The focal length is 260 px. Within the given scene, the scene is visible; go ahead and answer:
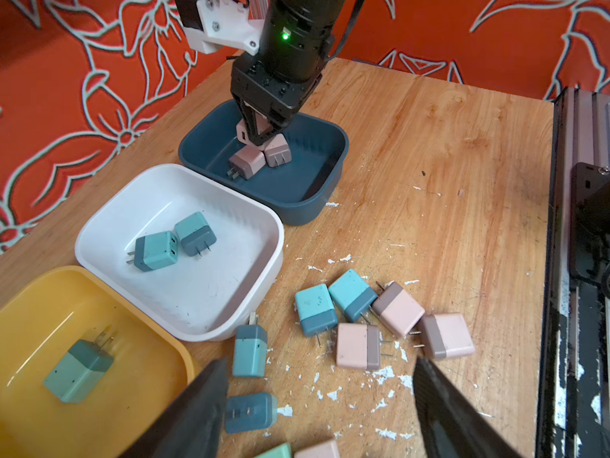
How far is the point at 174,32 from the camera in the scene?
1.759 ft

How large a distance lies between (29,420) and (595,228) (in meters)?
0.71

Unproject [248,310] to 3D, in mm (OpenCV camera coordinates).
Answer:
(-61, 84, 299)

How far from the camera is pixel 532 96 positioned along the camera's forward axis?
539 mm

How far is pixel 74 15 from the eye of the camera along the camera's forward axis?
1.324ft

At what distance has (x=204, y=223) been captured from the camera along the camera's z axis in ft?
1.24

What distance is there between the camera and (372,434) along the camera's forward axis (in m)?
0.26

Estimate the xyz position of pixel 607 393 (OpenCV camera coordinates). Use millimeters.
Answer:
(309, 158, 259)

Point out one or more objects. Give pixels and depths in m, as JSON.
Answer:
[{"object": "teal plug", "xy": [249, 413], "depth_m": 0.243}, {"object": "bench", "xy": [446, 156], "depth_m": 0.433}]

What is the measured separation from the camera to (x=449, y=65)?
0.58m

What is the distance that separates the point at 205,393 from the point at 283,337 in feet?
0.82

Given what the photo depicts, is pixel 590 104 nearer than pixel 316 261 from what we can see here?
No

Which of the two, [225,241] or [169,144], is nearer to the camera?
[225,241]

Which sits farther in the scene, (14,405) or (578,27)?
(578,27)

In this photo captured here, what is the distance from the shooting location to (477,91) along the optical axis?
0.51m

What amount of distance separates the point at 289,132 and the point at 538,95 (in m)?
0.54

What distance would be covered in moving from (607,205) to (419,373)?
421mm

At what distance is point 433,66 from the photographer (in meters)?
0.59
